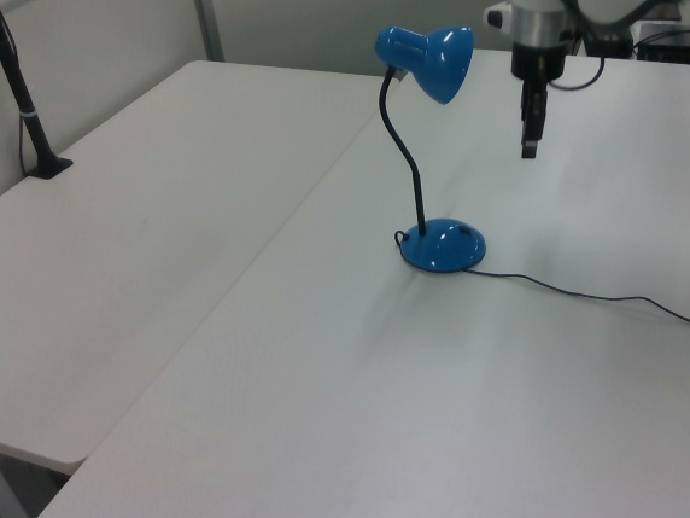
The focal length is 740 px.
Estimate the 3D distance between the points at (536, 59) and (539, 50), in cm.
3.8
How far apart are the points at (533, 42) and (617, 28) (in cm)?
14.0
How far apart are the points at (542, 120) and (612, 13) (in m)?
0.207
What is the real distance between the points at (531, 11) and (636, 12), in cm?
15.7
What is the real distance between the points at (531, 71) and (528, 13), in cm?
8.2
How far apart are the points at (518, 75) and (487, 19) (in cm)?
9.3
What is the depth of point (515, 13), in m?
0.987
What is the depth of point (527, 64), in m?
1.015
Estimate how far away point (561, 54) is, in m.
1.010
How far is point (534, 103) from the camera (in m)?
1.029
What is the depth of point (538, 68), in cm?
101.2
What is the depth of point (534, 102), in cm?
103.0
